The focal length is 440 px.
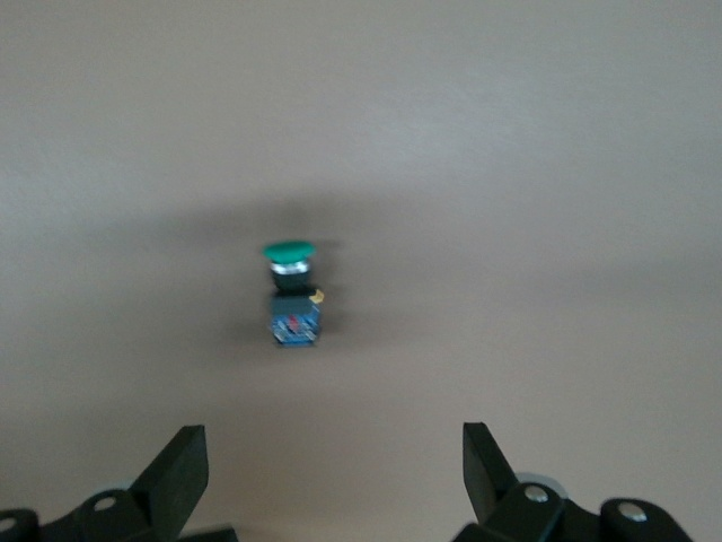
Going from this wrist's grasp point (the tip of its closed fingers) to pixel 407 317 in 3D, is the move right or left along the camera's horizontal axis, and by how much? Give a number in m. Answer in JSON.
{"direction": "right", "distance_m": 0.047}

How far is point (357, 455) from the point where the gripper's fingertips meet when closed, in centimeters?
24.3

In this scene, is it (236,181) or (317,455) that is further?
(317,455)

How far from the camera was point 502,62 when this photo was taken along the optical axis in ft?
1.03

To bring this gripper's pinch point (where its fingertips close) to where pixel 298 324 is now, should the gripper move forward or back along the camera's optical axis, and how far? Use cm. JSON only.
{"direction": "forward", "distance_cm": 18.0}

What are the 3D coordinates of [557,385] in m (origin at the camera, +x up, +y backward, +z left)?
(-0.095, -0.365, -0.163)

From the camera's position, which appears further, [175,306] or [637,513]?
[175,306]

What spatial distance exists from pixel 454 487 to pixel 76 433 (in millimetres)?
342

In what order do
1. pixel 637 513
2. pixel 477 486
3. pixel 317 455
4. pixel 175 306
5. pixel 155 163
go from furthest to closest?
1. pixel 317 455
2. pixel 175 306
3. pixel 155 163
4. pixel 477 486
5. pixel 637 513

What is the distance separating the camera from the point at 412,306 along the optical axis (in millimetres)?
354

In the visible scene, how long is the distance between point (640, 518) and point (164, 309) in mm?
351

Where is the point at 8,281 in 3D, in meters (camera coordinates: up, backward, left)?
(-0.007, -0.359, 0.295)

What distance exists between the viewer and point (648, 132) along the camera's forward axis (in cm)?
32.0

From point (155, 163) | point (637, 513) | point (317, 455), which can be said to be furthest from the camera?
point (317, 455)

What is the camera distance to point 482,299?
35.1cm

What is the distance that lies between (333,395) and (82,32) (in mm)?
338

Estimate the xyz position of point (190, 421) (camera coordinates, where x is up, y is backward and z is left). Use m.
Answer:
(-0.131, -0.382, 0.153)

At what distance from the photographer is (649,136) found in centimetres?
32.1

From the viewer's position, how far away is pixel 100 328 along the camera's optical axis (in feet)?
1.20

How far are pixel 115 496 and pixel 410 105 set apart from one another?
29.5 cm

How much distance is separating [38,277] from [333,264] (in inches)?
9.64

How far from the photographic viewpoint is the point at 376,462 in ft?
1.26

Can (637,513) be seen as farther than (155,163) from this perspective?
No

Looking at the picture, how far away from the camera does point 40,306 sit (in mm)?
363

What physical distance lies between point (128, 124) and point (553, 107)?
0.32 meters

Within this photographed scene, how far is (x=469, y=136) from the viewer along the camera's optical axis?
1.065ft

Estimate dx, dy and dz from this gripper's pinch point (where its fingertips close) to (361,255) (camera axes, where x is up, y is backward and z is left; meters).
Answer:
(0.073, -0.183, -0.009)
